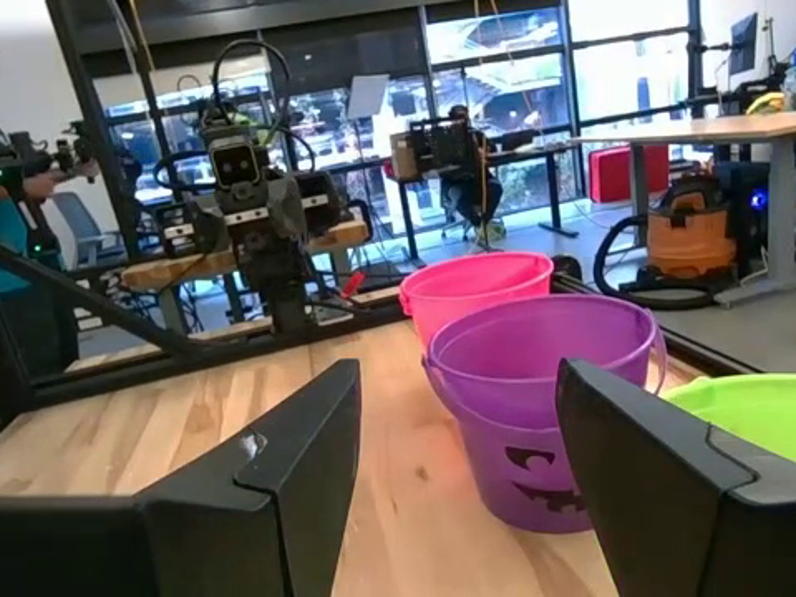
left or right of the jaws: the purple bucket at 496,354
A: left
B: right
B: right
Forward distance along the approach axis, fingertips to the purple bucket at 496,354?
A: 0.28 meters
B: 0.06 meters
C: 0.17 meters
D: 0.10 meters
A: 0.28 meters
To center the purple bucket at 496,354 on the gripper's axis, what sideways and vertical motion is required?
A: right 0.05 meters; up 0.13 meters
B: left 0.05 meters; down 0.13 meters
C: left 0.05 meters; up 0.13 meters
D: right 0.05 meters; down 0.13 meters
D: right 0.05 meters; down 0.13 meters
